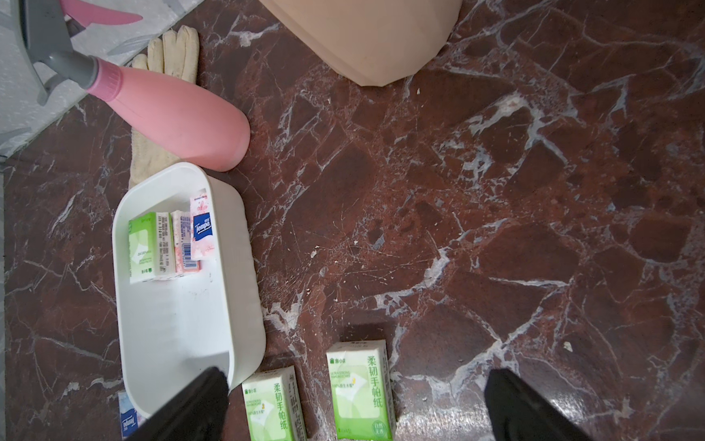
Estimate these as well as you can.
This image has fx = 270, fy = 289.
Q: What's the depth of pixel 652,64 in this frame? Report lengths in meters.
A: 0.216 meters or so.
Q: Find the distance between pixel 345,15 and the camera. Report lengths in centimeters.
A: It's roughly 18.5 centimeters from the lens.
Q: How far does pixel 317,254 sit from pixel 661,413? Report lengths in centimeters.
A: approx 30.4 centimeters
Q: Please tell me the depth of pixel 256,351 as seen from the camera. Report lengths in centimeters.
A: Estimated at 30.2 centimeters.
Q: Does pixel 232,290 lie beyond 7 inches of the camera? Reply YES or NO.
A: YES
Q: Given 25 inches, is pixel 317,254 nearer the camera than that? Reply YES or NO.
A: YES
